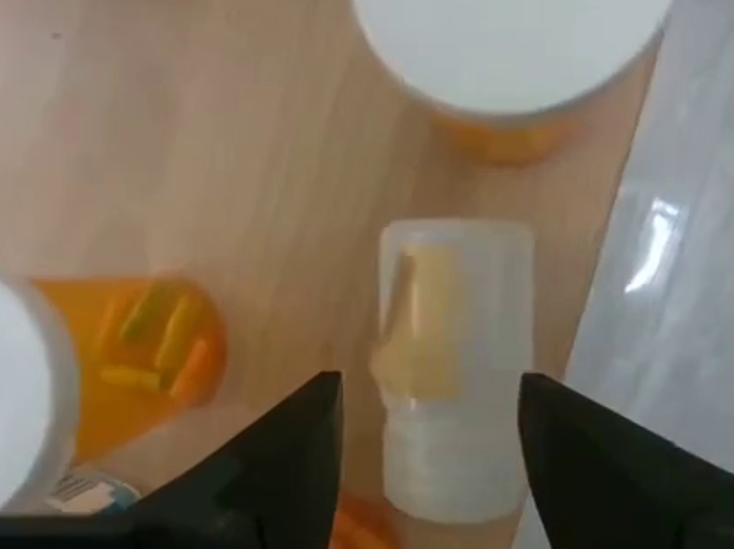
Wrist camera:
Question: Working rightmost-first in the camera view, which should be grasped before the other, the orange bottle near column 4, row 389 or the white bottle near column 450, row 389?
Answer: the white bottle

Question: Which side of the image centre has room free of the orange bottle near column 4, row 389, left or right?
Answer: right

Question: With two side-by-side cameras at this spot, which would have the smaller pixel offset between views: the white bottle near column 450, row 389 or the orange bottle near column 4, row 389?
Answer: the white bottle

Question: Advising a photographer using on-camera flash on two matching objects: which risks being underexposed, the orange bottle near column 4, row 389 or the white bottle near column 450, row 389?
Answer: the white bottle

